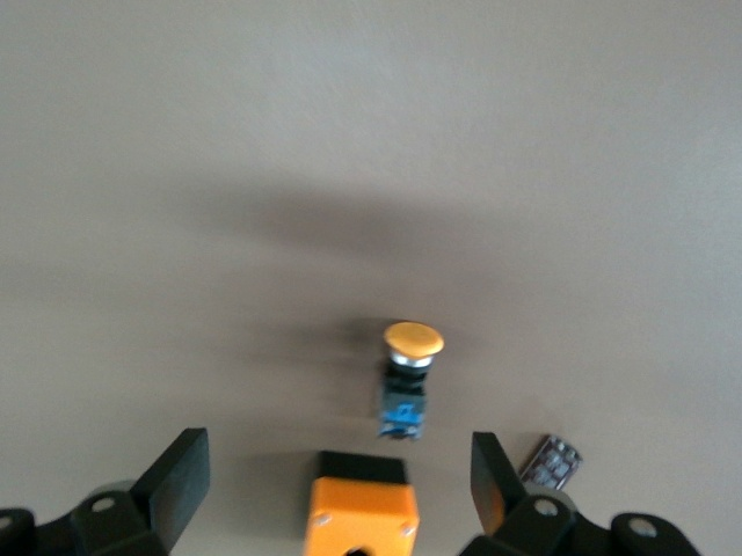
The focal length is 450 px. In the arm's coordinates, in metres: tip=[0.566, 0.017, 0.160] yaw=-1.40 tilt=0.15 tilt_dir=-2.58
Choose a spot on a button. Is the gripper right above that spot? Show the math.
Button: pixel (406, 375)
Going straight down, the gripper lands at: (342, 305)
Offset right in the image ≈ 0.042 m
Offset up in the image ≈ -0.043 m
Image right, in the arm's axes = (cos(yaw), sin(yaw)) = (cos(-1.40), sin(-1.40)) = (0.170, -0.985)
Image up, in the arm's axes = (-sin(yaw), cos(yaw)) = (0.985, 0.170)
Move = offset right × image right + offset up × image up = 0.042 × (0.170, -0.985) + (-0.043) × (0.985, 0.170) = (-0.035, -0.049) m
Target = tip + move = (0.566, 0.017) + (-0.035, -0.049) = (0.531, -0.032) m
Distance to move = √((-0.035)² + (-0.049)²) = 0.060 m
Lined up (within 0.02 m)? 0.060 ≥ 0.02, so no
